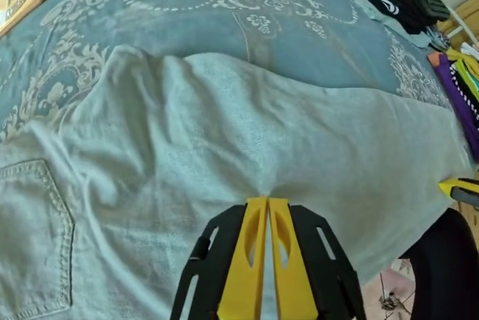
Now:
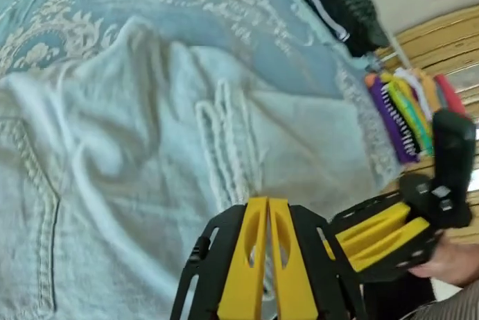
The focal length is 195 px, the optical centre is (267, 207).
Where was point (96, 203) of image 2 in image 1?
[97, 228]
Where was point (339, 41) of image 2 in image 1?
[390, 16]
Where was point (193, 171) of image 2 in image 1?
[184, 194]
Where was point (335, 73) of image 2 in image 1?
[389, 53]
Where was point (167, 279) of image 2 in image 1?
[152, 297]
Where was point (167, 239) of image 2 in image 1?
[153, 261]
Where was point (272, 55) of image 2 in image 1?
[299, 41]
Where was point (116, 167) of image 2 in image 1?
[113, 196]
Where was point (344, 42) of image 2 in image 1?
[396, 16]
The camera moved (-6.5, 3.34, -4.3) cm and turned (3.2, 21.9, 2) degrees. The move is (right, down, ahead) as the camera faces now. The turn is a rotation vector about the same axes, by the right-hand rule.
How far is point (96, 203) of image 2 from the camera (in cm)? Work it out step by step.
In image 1: (97, 228)
Lens distortion: too large to triangulate
Depth ≈ 10.9 cm
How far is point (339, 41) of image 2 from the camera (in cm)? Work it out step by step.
In image 1: (390, 16)
Lens distortion: too large to triangulate
Depth ≈ 50.2 cm
